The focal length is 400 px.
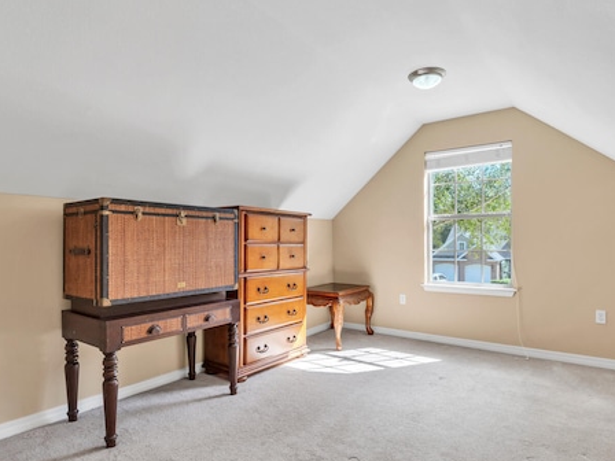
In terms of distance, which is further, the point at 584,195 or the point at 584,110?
the point at 584,195

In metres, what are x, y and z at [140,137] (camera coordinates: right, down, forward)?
(-0.99, -0.55, 2.46)

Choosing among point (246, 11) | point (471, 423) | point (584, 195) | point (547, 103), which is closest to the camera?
point (246, 11)

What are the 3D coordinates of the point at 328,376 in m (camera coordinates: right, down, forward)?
(0.18, 1.17, 3.19)

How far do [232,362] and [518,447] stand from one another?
6.00ft

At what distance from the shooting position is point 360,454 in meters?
2.04

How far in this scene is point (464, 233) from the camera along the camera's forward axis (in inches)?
162

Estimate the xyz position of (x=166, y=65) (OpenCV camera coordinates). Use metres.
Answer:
(-0.71, -0.84, 2.11)

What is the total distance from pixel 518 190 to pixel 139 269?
3.30m

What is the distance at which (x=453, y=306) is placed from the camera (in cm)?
405

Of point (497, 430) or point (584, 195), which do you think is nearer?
point (497, 430)

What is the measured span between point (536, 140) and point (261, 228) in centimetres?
261

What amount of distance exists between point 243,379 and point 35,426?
4.25 feet

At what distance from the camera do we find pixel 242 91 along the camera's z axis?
250cm

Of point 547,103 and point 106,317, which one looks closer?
point 106,317

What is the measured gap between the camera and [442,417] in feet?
7.99

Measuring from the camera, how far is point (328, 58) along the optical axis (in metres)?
2.57

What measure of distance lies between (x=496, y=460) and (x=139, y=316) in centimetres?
203

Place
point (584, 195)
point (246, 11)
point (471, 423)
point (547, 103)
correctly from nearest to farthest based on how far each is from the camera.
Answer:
point (246, 11) → point (471, 423) → point (547, 103) → point (584, 195)

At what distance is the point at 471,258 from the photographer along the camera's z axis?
13.3 feet

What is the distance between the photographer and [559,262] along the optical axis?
3.50 metres

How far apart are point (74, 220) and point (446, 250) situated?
337cm

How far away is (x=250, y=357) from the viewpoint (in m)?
3.18
